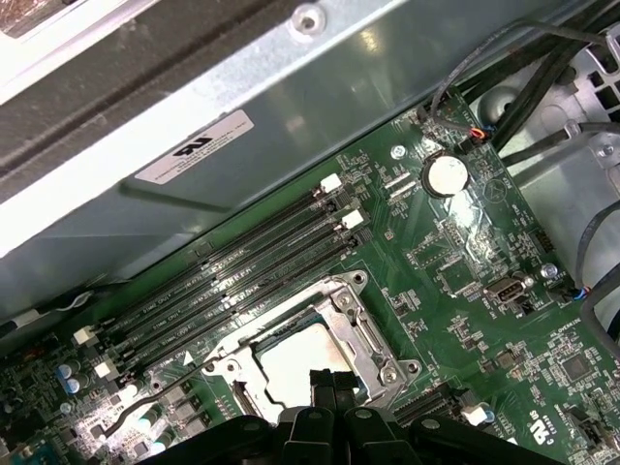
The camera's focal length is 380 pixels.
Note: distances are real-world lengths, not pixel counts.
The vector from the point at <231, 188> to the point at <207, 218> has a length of 3.5 centimetres.
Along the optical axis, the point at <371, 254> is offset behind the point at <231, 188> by 4.7 centimetres.
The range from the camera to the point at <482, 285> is 20.2 centimetres.
